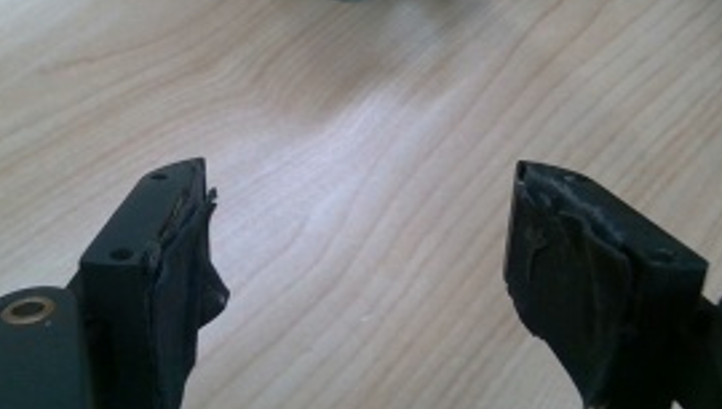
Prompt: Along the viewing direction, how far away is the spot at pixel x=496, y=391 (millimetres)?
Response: Roughly 181 mm.

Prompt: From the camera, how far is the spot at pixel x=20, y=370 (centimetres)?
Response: 6 cm, roughly.

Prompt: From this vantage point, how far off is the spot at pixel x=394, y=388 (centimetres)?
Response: Depth: 17 cm.

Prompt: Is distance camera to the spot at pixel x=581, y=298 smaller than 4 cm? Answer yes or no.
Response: No

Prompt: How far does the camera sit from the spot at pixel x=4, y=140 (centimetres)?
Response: It's roughly 17 cm from the lens.

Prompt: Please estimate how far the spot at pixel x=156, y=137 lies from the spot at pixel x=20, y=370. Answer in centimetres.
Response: Estimated: 13 cm.

